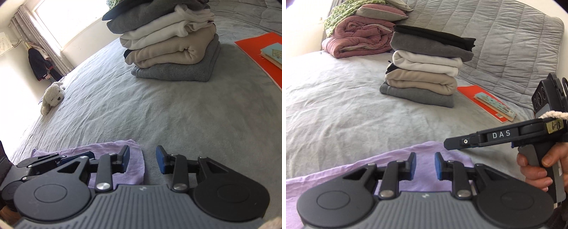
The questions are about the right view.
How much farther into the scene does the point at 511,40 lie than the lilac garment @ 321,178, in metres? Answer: 0.336m
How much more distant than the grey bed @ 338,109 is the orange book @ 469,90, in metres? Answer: 0.265m
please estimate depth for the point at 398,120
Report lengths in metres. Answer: 0.251m
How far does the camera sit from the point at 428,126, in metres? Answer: 0.260m
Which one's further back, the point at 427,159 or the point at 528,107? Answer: the point at 528,107
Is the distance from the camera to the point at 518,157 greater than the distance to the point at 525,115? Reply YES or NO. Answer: NO
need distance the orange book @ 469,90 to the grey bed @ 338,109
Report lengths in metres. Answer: 0.460m
